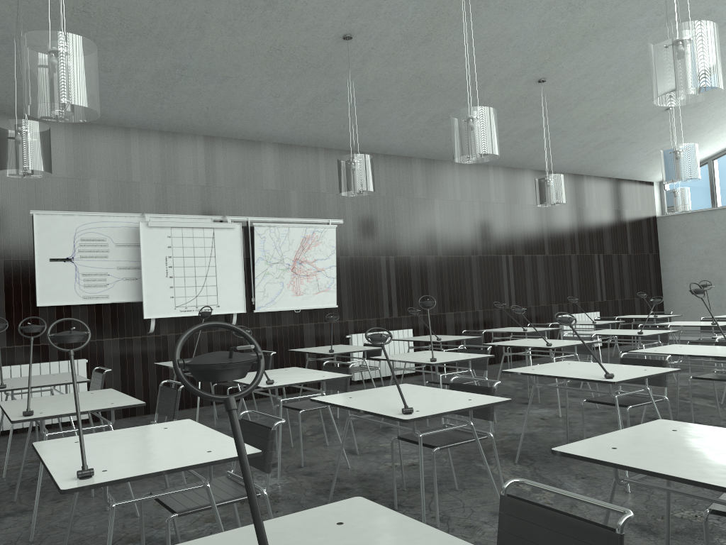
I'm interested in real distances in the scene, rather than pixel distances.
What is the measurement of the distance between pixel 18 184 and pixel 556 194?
6103mm

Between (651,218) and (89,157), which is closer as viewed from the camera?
(89,157)

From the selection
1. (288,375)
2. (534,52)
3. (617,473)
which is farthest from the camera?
(534,52)

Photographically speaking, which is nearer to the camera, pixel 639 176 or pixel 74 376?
pixel 74 376

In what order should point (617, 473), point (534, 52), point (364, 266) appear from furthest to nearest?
point (364, 266) → point (534, 52) → point (617, 473)

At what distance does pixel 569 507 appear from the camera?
11.5ft

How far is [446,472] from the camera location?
428 cm

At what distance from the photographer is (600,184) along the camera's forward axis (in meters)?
12.0

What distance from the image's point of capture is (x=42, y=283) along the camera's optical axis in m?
6.48

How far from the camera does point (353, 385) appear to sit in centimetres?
853

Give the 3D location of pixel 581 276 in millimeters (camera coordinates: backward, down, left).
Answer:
(-11452, 71, -3984)

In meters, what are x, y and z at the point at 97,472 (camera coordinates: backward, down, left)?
(-2.21, 0.70, 0.93)

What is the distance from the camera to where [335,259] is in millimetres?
8381

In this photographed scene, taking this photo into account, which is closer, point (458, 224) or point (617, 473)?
point (617, 473)

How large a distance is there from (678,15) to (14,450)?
27.5 feet

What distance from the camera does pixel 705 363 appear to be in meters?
8.95

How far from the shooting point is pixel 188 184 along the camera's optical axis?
7.47 m

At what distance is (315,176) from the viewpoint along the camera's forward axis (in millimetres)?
8464

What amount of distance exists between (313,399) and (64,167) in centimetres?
468

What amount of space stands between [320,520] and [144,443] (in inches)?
50.9

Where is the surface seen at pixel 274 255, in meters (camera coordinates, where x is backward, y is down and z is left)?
(-7.87, -0.21, 1.11)

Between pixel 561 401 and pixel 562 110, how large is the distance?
447 cm

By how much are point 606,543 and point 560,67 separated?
7449mm
